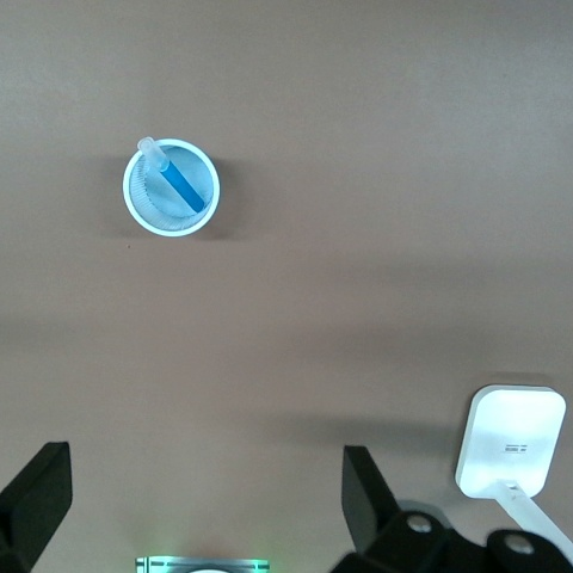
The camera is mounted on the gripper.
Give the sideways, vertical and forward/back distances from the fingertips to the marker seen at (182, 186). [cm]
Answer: 4.8 cm to the left, 12.7 cm up, 33.1 cm forward
